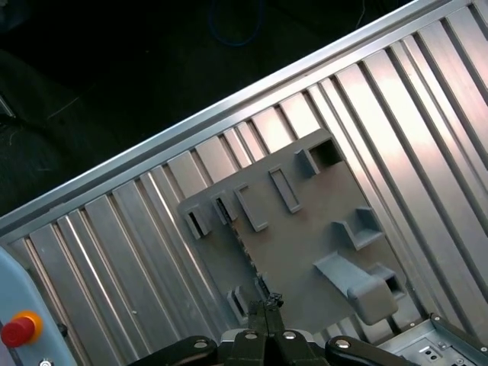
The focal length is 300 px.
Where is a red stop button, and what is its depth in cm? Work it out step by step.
Position in the image: (19, 331)
Endpoints: (12, 320), (24, 343)
Size in the image = √((24 − 12)² + (343 − 320)²) = 26 px
Real size ≈ 2.9 cm
Distance = focal length × real size ÷ size in the image = 300 × 2.9 ÷ 26 = 33.5 cm
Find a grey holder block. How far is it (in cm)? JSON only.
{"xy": [367, 291], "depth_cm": 22.8}
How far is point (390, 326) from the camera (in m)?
0.369
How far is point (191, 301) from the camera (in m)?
0.373
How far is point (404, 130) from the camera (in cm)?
37.3
